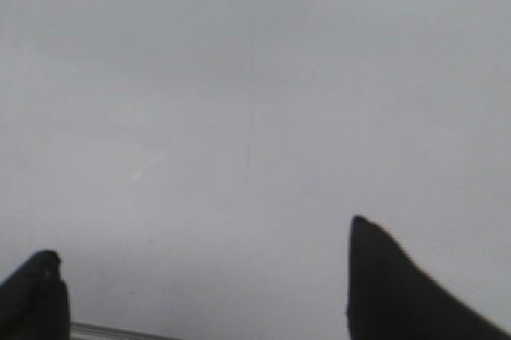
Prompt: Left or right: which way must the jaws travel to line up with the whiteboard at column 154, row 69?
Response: Left.

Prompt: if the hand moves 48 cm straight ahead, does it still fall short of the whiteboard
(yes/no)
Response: No.

